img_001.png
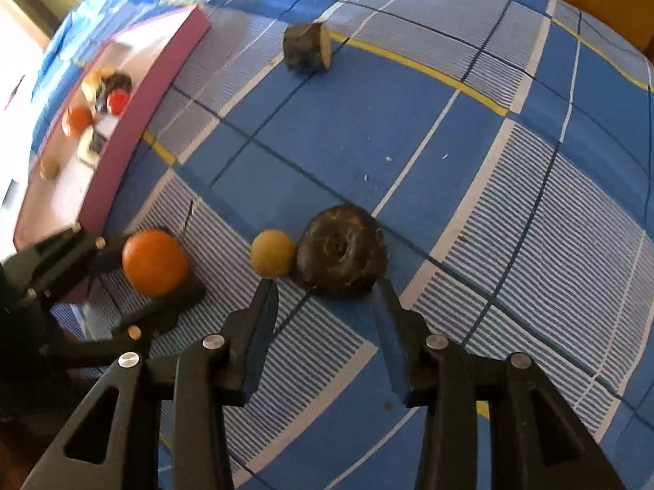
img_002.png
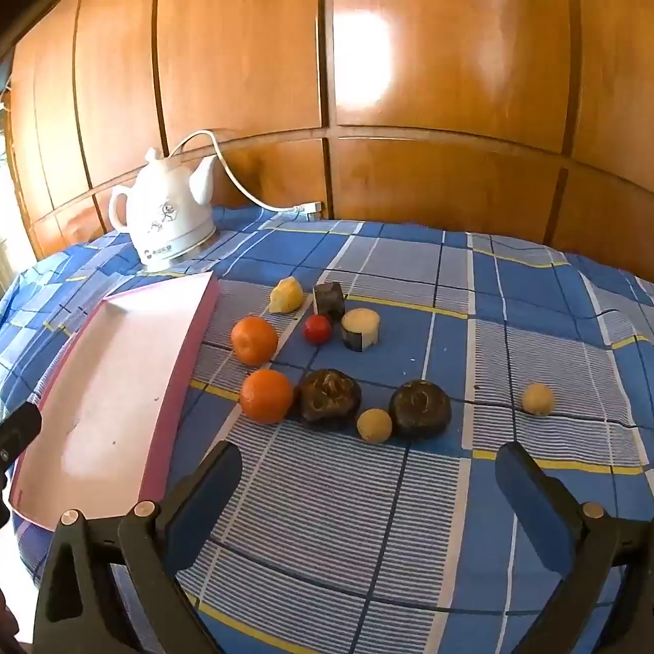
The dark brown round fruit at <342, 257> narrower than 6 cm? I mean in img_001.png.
yes
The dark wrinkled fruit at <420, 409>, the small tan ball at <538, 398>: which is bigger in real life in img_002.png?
the dark wrinkled fruit
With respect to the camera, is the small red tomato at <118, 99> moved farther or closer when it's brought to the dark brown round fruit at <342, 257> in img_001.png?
closer
